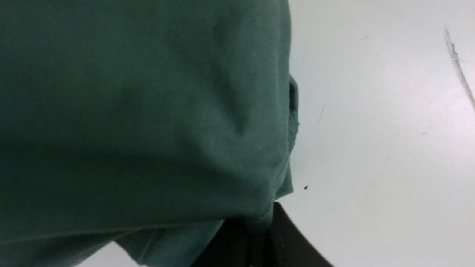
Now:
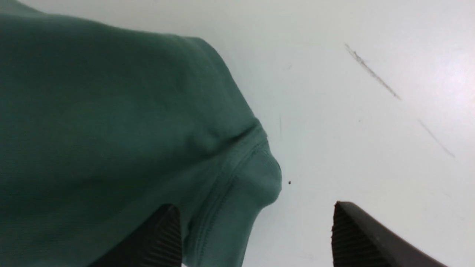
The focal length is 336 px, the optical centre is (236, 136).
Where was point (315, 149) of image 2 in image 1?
[354, 154]
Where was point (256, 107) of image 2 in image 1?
[300, 79]
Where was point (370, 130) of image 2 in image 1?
[427, 148]
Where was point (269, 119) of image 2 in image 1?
[311, 100]
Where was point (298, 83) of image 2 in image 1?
[366, 63]
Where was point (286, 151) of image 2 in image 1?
[317, 148]
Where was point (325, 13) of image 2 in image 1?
out of view
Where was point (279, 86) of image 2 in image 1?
[340, 60]
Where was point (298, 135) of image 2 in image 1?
[340, 132]
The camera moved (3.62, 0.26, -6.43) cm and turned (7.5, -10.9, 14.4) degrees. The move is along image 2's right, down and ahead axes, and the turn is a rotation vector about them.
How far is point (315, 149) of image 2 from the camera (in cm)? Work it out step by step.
Match in image 1: (354, 154)
Lens distortion: small
Corrected for the turn = (354, 154) rotated by (-7.5, 10.9, -14.4) degrees = (440, 160)
Shift in x = 440 − 315 = 125 px
Pixels from centre = 440 − 236 = 204 px
Depth = (focal length × move right − pixels from centre × move ahead) / shift = (336 × 3.62 − 204 × (-6.43)) / 125 = (1216.32 − (-1311.72)) / 125 = 2528.04 / 125 = 20.2 cm
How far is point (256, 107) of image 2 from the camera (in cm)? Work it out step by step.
Match in image 1: (300, 79)
Lens distortion: small
Corrected for the turn = (300, 79) rotated by (-7.5, 10.9, -14.4) degrees = (356, 99)
Shift in x = 356 − 256 = 100 px
Pixels from centre = 356 − 236 = 120 px
Depth = (focal length × move right − pixels from centre × move ahead) / shift = (336 × 3.62 − 120 × (-6.43)) / 100 = (1216.32 − (-771.6)) / 100 = 1987.92 / 100 = 19.9 cm
